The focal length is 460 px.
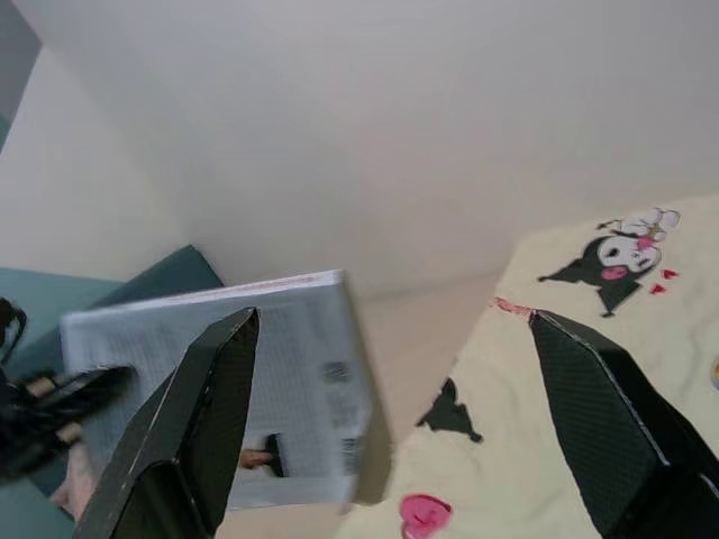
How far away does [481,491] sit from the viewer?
590 mm

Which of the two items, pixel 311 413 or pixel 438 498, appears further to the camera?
pixel 438 498

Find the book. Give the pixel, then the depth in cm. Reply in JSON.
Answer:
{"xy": [301, 387], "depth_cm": 29.3}

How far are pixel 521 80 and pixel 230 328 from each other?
36.17 inches

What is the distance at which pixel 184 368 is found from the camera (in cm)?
8.1

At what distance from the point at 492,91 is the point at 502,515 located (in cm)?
73.9

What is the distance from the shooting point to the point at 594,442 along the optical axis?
0.270 ft

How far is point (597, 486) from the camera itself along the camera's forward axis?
81 mm

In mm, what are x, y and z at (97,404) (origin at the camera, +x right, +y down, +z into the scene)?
(-179, 97, 314)

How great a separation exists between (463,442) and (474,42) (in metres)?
0.718

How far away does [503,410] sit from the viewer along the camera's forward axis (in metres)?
0.671

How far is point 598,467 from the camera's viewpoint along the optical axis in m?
0.081

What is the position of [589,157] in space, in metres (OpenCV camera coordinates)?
(0.448, -0.206, 0.878)

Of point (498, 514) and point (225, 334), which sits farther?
point (498, 514)

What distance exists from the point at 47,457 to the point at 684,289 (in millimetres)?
804

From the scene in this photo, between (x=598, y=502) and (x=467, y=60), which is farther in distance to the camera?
(x=467, y=60)

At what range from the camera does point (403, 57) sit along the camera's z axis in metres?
0.942

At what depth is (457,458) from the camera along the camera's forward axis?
658mm
